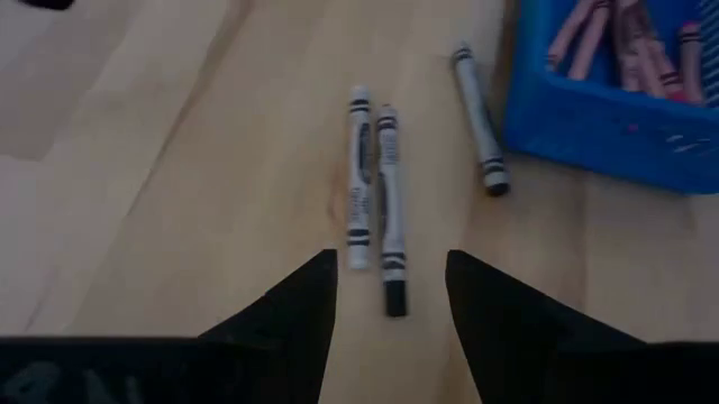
Seen in this image, does the gripper lie right or left of the silvery-grey crayon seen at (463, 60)? Left
Which lateral direction should the end effector move to get clear of the blue basket seen at (640, 138)? Left
Gripper should avoid the blue basket seen at (640, 138). Up or down in the image? Down
For moving the silvery-grey crayon to the blue basket seen at (640, 138), state the direction in the image: up or down. Down
